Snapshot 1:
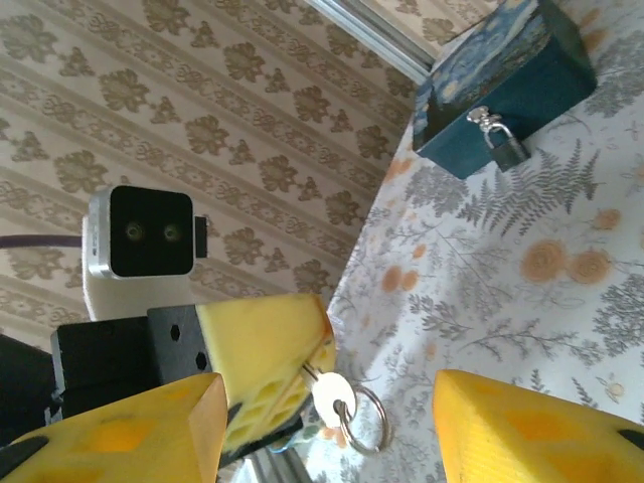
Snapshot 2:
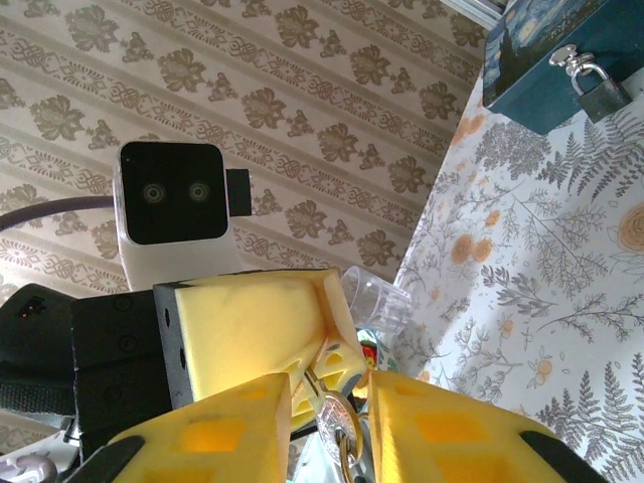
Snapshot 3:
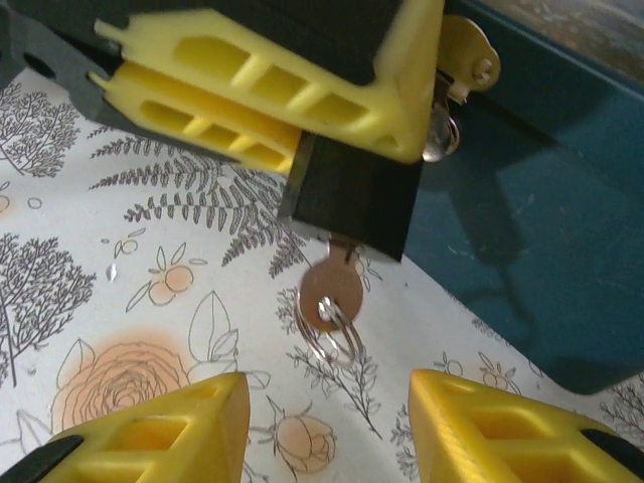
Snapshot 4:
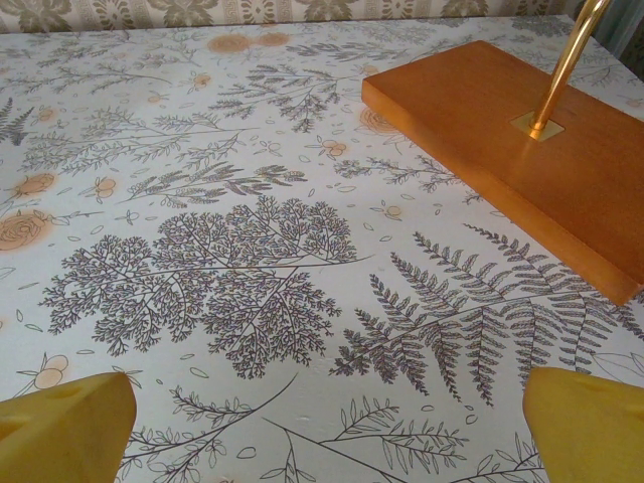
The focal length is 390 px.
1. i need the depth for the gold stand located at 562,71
22 cm
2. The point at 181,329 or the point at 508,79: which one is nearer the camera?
the point at 181,329
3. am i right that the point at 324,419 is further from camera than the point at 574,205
nope
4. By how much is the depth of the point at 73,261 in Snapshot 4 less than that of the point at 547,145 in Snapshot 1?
18 cm
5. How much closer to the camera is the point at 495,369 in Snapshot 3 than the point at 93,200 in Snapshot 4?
9 cm
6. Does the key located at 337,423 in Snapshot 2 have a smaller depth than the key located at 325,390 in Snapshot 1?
yep
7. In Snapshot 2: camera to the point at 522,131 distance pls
46 cm
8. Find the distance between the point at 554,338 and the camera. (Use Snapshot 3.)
12 cm
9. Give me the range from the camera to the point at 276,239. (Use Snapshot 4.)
21 cm
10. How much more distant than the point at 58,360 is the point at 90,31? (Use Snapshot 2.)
39 cm
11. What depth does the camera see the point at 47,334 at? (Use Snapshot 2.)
19 cm
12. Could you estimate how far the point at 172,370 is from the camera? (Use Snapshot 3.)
13 cm
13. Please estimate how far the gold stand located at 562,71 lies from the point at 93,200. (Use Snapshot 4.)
28 cm
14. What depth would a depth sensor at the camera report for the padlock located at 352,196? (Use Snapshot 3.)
8 cm
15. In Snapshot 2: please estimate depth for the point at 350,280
55 cm
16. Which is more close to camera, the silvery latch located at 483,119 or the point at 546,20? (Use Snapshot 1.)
the point at 546,20
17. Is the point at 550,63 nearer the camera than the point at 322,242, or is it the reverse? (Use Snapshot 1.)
the point at 550,63
